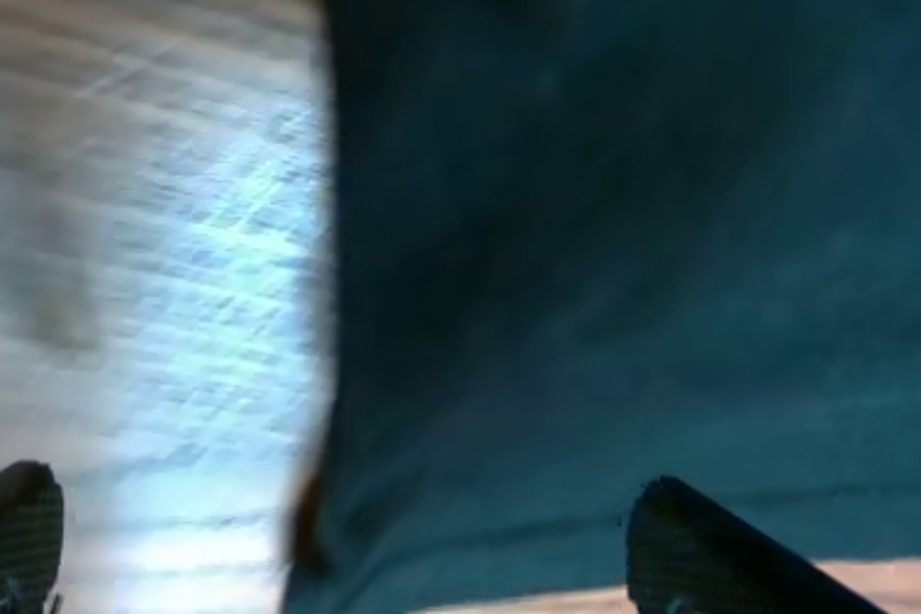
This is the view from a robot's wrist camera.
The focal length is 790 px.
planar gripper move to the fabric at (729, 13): 4.2 centimeters right and 5.5 centimeters up.
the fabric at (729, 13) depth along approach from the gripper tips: 1.6 centimeters.
